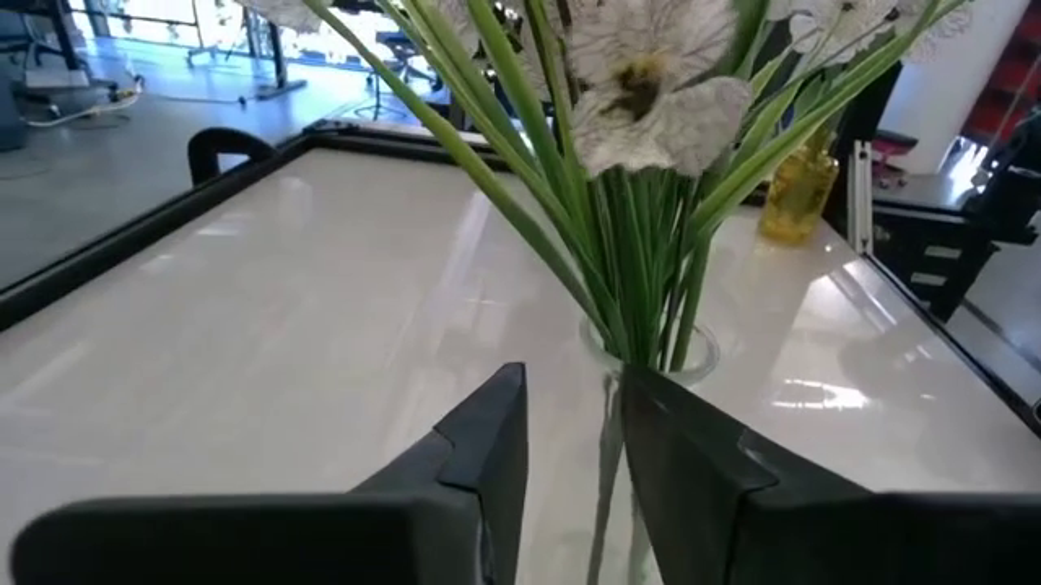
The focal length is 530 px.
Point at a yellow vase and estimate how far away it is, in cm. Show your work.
Location: (807, 171)
Edge pixels: (779, 241), (819, 141)
Span in the image = √((819 − 779)² + (241 − 141)²) = 108 px
Physical span ≈ 12.5 cm
Depth = focal length × physical span ÷ span in the image = 530 × 12.5 ÷ 108 = 61.3 cm
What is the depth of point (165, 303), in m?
0.436
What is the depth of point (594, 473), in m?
0.331
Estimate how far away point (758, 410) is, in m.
0.402
